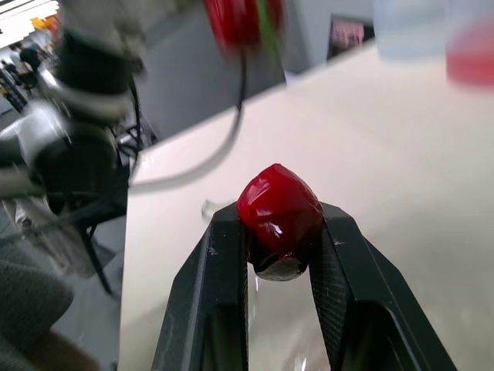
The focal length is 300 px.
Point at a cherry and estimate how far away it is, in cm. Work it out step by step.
Location: (278, 209)
Opposite edges: (270, 166), (294, 277)
Size in pixels = √((294 − 270)² + (277 − 166)²) = 114 px
Actual size ≈ 3.1 cm
Distance from the camera = focal length × actual size ÷ size in pixels = 300 × 3.1 ÷ 114 = 8.2 cm
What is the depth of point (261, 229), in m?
0.074
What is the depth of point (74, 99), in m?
0.217
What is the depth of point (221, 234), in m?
0.072
